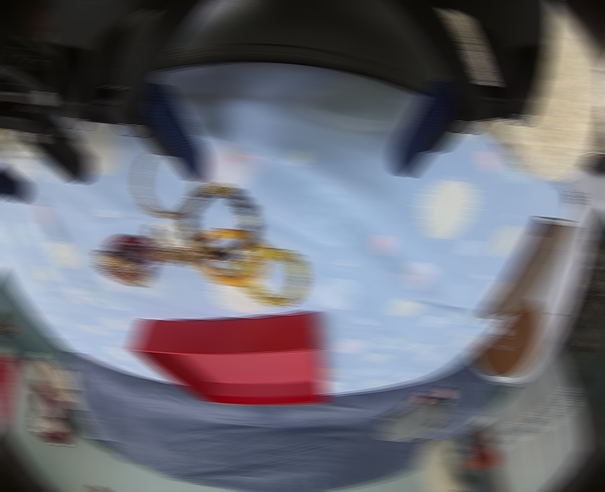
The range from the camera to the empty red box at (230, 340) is 0.233 meters.
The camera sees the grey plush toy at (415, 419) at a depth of 0.799 meters.
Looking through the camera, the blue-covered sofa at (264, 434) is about 0.918 meters away.
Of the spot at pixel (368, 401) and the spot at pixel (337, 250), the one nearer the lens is the spot at pixel (337, 250).
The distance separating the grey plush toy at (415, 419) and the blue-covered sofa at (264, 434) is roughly 0.777 meters.
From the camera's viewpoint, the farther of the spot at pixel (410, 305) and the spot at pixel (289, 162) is the spot at pixel (410, 305).
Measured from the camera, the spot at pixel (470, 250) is 0.217 meters away.
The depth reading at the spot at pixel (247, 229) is 0.176 meters.
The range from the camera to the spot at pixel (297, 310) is 0.257 meters.
